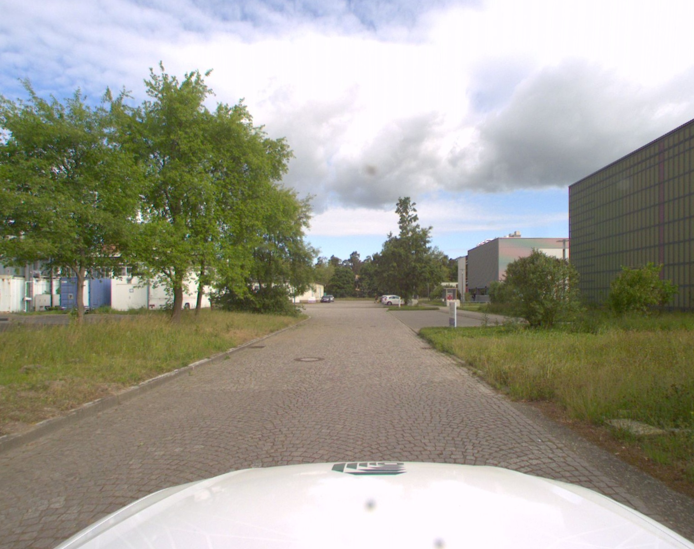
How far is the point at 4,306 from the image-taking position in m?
35.4

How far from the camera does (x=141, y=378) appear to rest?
312 inches

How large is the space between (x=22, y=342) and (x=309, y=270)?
19.7 meters

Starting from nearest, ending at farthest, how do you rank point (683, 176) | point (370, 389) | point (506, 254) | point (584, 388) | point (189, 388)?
point (584, 388)
point (370, 389)
point (189, 388)
point (683, 176)
point (506, 254)

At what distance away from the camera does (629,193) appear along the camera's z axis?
28061 millimetres

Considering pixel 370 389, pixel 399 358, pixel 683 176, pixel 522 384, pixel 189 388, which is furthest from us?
pixel 683 176

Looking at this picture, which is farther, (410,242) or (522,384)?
(410,242)

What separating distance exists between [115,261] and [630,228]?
2910 cm

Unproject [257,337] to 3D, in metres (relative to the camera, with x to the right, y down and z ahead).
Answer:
(-3.18, 2.25, 15.81)

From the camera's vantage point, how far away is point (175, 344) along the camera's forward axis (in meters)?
11.5

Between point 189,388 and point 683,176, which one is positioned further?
point 683,176

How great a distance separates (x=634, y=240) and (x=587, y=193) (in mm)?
7260

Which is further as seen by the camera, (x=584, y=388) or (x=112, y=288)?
(x=112, y=288)

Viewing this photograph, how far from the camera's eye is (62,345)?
9315mm

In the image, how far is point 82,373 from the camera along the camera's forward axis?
24.2 feet

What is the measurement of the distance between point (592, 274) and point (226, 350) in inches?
1167

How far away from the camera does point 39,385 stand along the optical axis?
6.43m

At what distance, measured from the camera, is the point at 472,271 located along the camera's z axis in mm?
69717

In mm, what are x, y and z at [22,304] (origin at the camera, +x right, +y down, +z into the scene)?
(-25920, 2449, 36282)

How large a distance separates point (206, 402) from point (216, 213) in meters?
12.5

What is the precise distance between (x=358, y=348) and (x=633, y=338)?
296 inches

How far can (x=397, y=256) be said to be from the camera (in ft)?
176

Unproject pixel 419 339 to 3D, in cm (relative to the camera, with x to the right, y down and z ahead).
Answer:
(277, 242, 1637)
